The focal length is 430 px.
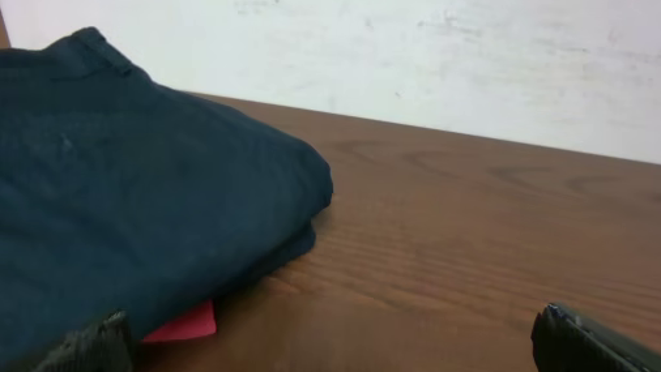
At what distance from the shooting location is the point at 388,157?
518 mm

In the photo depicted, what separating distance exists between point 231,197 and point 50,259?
100mm

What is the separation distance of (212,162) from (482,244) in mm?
264

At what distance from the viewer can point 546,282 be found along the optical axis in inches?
14.28

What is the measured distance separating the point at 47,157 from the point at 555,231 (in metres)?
0.432

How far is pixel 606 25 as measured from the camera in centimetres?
49.9

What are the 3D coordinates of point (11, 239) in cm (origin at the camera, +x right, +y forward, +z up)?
(-13.2, 17.5, -2.2)

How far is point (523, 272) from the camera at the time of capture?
371 millimetres

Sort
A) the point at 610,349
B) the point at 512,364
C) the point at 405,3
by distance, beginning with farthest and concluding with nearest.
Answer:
the point at 405,3
the point at 512,364
the point at 610,349

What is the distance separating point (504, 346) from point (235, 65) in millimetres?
480

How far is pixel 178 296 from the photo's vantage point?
0.685 feet

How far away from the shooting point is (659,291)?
0.369 metres

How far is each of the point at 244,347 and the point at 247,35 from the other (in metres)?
0.427

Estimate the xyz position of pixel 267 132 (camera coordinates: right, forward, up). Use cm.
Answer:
(-4.7, 31.6, 4.0)

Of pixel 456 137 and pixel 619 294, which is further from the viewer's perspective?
pixel 456 137

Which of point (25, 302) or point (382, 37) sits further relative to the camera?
point (382, 37)

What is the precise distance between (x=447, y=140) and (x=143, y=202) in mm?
449

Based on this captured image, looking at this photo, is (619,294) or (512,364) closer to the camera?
(512,364)

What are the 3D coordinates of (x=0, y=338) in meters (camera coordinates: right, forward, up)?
(-0.116, 0.150, -0.054)

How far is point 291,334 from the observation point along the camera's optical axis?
29.2cm

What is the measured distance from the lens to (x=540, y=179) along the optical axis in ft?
1.689

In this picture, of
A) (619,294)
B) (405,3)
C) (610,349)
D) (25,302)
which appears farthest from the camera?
(405,3)

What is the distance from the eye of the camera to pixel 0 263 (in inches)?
6.56
